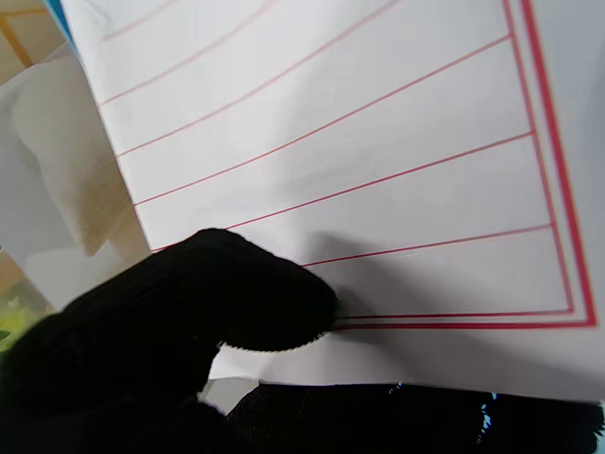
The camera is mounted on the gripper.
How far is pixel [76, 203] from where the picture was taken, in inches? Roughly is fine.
18 inches
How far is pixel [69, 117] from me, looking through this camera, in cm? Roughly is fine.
45 centimetres
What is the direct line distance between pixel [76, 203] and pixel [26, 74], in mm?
159 millimetres
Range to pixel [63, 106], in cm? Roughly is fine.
45 centimetres
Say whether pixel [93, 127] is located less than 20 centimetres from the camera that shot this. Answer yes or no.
no
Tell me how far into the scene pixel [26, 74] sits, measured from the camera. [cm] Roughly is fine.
43 centimetres
